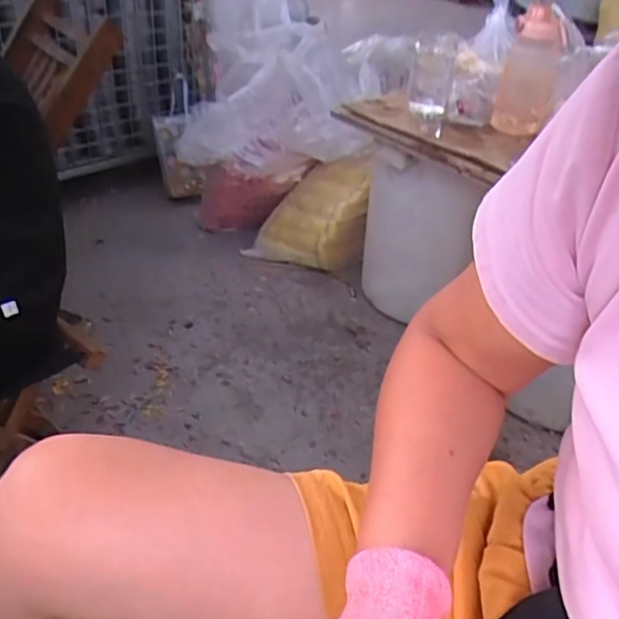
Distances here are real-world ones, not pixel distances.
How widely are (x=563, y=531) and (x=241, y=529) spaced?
0.622 feet

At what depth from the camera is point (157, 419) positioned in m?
1.180

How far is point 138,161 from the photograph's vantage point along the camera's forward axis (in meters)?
1.775

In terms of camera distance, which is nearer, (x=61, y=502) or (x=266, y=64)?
(x=61, y=502)

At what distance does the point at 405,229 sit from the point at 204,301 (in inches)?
19.36

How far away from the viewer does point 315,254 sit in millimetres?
1520

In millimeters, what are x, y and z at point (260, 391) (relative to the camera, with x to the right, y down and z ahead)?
(-98, 163, 1244)

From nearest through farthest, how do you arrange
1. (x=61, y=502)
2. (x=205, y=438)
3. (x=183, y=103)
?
(x=61, y=502) → (x=205, y=438) → (x=183, y=103)

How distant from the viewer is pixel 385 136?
114.8 centimetres

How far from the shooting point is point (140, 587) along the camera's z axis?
38.0 centimetres

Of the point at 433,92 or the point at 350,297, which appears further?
the point at 350,297

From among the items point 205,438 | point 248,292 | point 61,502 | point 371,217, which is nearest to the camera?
point 61,502

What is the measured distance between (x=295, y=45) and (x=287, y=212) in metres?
0.398

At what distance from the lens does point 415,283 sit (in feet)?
4.513

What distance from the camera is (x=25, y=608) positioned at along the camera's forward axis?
394 mm

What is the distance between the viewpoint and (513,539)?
1.283 ft

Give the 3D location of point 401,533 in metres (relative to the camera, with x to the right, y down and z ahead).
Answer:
(0.043, 0.105, 0.293)

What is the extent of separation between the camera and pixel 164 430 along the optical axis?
45.32 inches

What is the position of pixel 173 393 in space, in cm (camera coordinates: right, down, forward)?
(-26.9, 16.7, 123.6)

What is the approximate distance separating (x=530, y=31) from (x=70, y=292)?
1.078m

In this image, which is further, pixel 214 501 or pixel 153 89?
pixel 153 89

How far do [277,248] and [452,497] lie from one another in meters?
1.270

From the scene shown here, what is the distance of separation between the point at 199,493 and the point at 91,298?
108.9 cm
